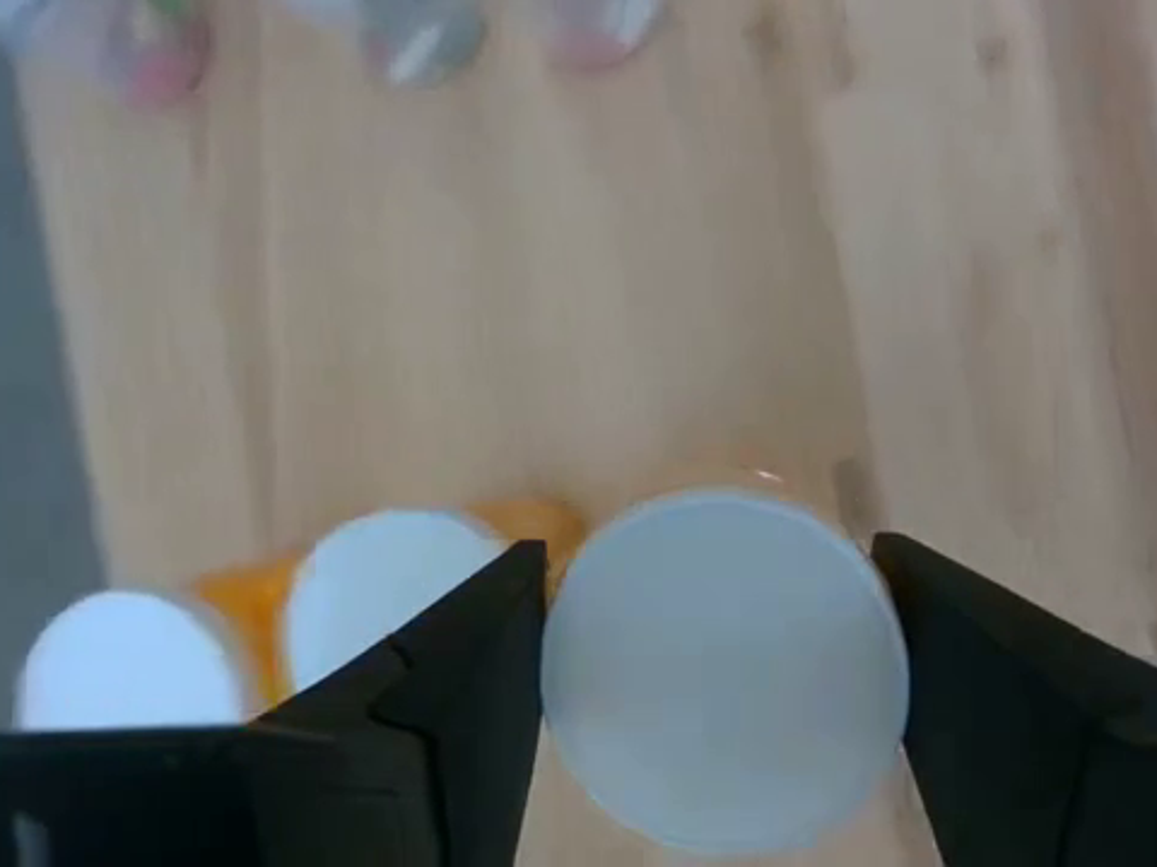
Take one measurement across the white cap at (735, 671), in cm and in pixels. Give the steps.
Real size ≈ 4.3 cm
Edges: (543, 671), (905, 671)
Size in pixels = 905 − 543 = 362 px
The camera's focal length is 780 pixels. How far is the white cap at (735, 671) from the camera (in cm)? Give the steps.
Depth = focal length × real size ÷ size in pixels = 780 × 4.3 ÷ 362 = 9.3 cm
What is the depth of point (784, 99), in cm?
32.3
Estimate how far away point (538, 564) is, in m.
0.098
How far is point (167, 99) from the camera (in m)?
0.207
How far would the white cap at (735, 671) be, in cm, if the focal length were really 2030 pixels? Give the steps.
Depth = focal length × real size ÷ size in pixels = 2030 × 4.3 ÷ 362 = 24.1 cm
